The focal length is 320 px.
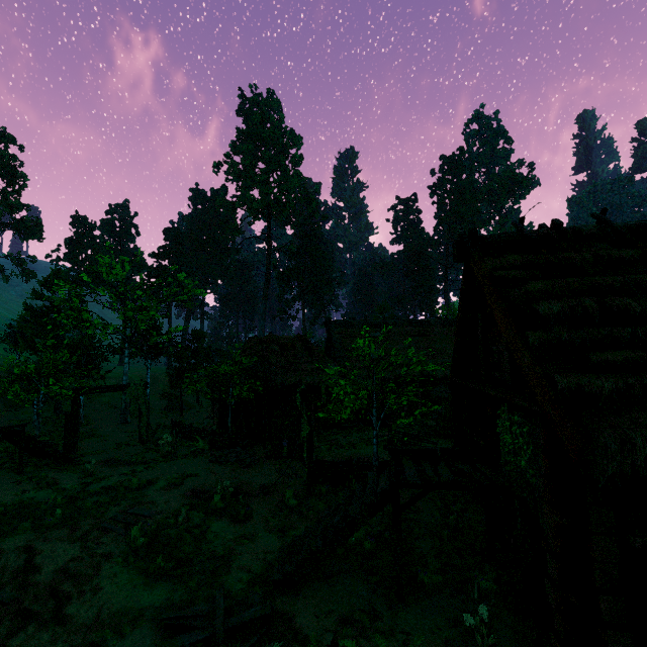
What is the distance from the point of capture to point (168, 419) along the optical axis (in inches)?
1139

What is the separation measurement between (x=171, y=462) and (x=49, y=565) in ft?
26.4

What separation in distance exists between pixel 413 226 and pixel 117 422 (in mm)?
60280

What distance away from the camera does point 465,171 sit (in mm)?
63219

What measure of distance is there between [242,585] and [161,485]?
288 inches

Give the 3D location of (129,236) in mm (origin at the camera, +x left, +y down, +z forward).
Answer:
(35925, -16227, 60031)

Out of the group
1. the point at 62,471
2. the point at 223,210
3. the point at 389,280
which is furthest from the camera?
the point at 389,280

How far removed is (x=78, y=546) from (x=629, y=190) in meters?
115

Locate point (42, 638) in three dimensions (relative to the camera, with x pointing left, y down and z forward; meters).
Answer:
(4.99, 5.60, 5.75)

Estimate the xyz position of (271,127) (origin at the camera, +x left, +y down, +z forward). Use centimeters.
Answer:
(939, -3530, 5838)

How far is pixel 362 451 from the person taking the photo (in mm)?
16078

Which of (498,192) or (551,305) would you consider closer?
(551,305)

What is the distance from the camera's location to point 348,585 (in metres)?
6.60

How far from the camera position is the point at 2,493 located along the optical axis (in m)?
11.5

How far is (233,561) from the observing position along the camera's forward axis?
7566 mm

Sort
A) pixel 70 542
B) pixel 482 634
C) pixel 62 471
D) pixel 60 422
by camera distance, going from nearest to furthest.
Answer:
pixel 482 634, pixel 70 542, pixel 62 471, pixel 60 422

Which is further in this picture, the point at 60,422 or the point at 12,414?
the point at 12,414

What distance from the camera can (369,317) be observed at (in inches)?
2689

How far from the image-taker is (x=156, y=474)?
45.1 ft

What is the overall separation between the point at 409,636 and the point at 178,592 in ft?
15.3

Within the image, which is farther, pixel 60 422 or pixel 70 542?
pixel 60 422

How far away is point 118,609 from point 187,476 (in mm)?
7092

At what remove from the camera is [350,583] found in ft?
21.8
